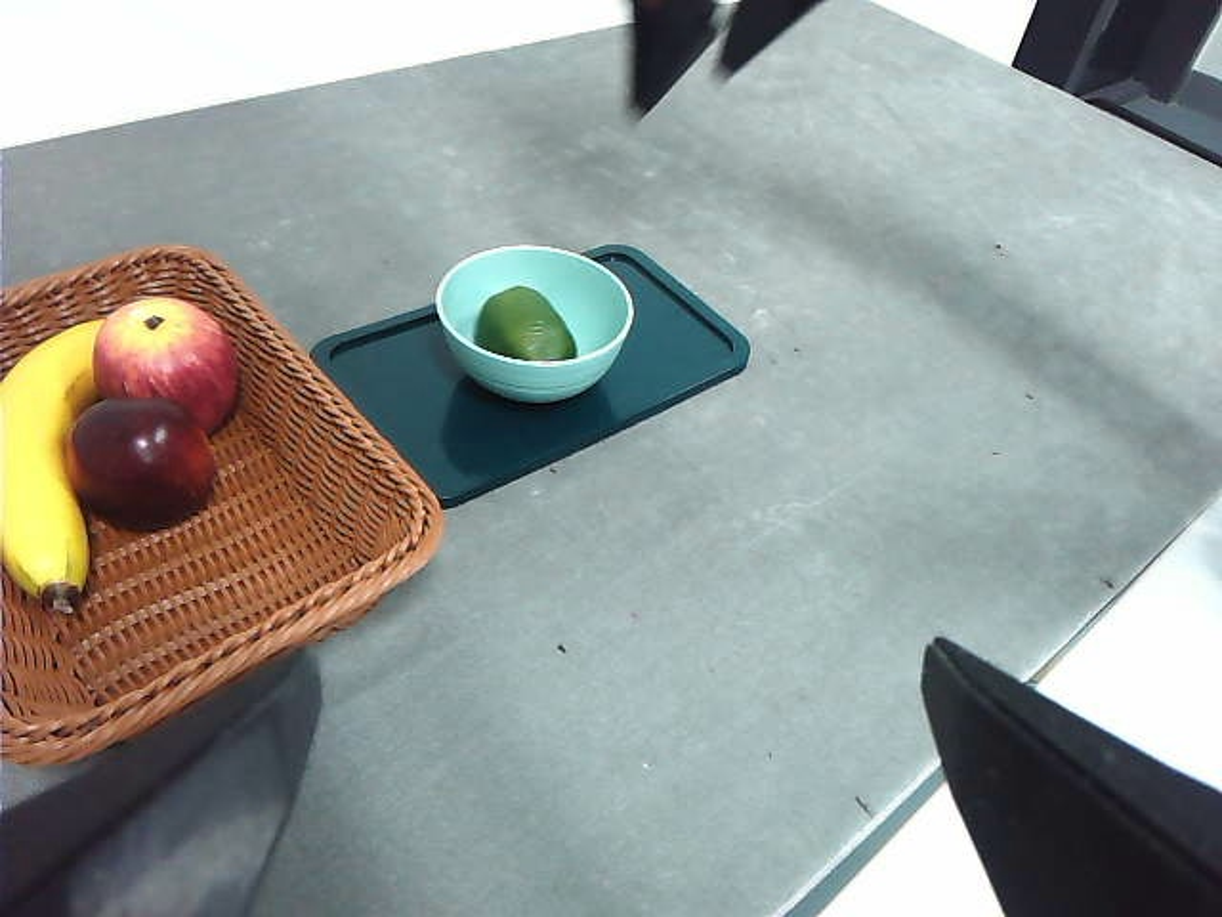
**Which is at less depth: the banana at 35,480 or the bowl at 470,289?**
The banana.

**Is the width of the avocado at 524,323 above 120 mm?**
No.

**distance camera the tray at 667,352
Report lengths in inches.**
Approx. 23.8 in.

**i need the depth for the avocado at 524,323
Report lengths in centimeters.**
Approx. 52.8 cm.

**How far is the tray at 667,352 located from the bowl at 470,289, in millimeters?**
Approx. 142 mm.

